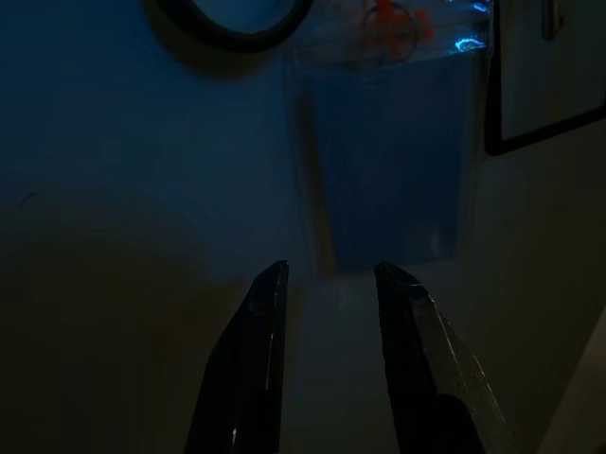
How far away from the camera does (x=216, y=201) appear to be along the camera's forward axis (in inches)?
4.29

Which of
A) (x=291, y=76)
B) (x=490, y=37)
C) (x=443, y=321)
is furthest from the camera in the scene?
(x=490, y=37)

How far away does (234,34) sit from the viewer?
9.0cm

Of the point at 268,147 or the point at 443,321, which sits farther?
the point at 268,147

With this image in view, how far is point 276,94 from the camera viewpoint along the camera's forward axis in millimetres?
104

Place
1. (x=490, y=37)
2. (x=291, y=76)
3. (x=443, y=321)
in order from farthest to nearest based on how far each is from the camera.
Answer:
(x=490, y=37)
(x=291, y=76)
(x=443, y=321)

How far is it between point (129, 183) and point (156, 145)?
0.47 inches

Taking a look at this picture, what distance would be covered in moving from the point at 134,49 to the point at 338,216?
0.073 m

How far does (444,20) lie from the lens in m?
0.112

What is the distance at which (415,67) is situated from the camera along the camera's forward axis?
109 millimetres

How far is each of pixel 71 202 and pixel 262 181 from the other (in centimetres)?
5.0

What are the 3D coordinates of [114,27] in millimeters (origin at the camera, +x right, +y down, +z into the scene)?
(-41, -43, 81)

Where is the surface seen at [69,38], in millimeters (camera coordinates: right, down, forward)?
(-49, -40, 78)

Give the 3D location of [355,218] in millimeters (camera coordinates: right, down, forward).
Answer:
(17, -3, 126)

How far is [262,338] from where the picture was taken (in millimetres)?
77

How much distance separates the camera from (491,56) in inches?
5.04

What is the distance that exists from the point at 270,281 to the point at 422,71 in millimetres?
75

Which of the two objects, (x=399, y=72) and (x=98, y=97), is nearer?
(x=98, y=97)

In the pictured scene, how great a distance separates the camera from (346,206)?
0.123 m

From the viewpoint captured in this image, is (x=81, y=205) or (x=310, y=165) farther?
(x=310, y=165)

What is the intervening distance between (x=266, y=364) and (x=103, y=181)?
0.196ft

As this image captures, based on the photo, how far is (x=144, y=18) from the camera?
8.2 centimetres

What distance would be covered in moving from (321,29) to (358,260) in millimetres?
74
